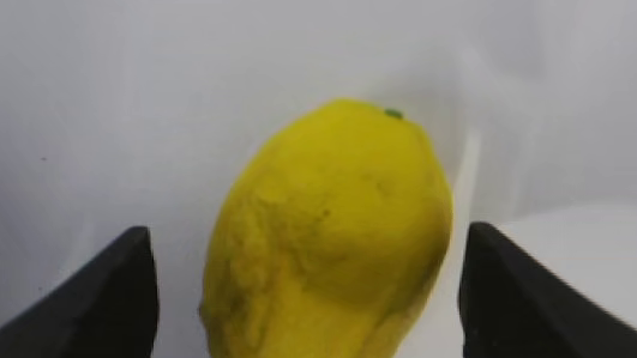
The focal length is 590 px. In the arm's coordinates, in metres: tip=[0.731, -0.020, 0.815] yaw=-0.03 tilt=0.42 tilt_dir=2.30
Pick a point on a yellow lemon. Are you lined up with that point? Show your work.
Yellow lemon: at (326, 248)
Going straight down, the gripper lands at: (304, 265)
Error right in the picture ≈ 0.007 m
Error up in the picture ≈ 0.007 m
Picture right, in the arm's axes = (cos(yaw), sin(yaw)) = (cos(-0.03), sin(-0.03)) = (1.000, -0.030)
Picture up, in the arm's axes = (-sin(yaw), cos(yaw)) = (0.030, 1.000)
Move = error right × picture right + error up × picture up = 0.007 × (1.000, -0.030) + 0.007 × (0.030, 1.000) = (0.007, 0.007) m
New position = tip + move = (0.731, -0.020) + (0.007, 0.007) = (0.738, -0.013) m
Length of the move = √(0.007² + 0.007²) = 0.010 m
Lined up (within 0.02 m)? 0.010 < 0.02, so yes
